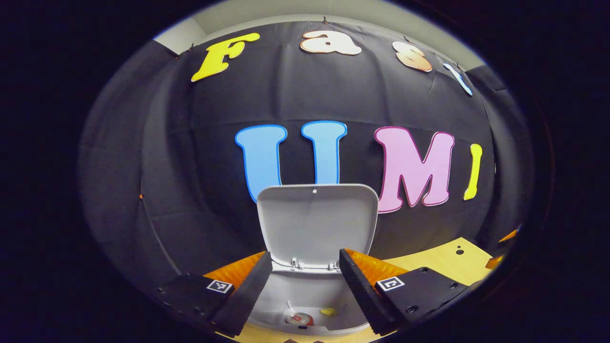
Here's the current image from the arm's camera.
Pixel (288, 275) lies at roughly 28.4 cm from the camera.
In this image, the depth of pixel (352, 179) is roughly 43.8 cm.
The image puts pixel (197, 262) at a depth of 47.8 cm.
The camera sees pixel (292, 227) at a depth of 24.5 cm.
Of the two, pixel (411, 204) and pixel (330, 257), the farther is pixel (411, 204).
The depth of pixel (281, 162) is 44.4 cm.
